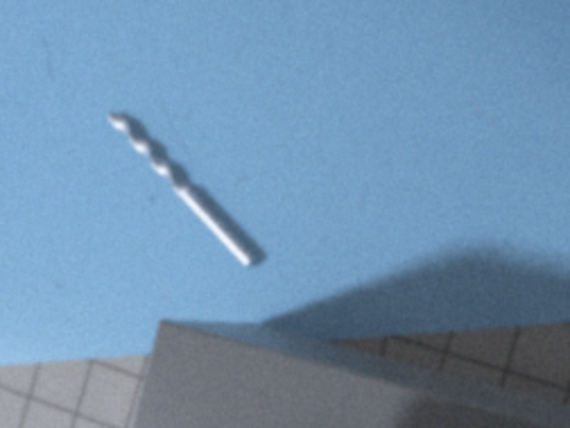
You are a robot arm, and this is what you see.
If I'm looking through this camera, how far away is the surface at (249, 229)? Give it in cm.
19.1 centimeters.
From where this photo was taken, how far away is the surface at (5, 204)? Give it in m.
0.214 meters.
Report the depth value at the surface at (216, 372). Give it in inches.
5.1 inches.
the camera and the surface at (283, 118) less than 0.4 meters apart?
Yep.
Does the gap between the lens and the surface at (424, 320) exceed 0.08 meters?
Yep.
